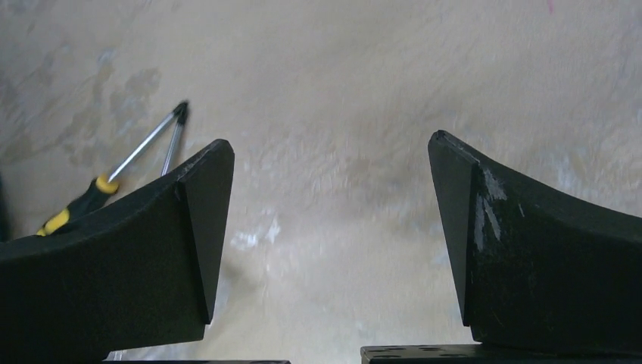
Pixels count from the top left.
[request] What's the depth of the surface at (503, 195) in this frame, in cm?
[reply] It's 8.3 centimetres away.
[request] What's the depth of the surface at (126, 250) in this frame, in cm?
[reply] It's 7.6 centimetres away.
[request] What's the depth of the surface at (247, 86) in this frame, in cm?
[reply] It's 28.9 centimetres away.
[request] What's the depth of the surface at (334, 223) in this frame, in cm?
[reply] It's 25.7 centimetres away.
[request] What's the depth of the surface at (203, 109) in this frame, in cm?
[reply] It's 29.6 centimetres away.
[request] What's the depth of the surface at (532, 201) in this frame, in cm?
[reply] It's 7.3 centimetres away.
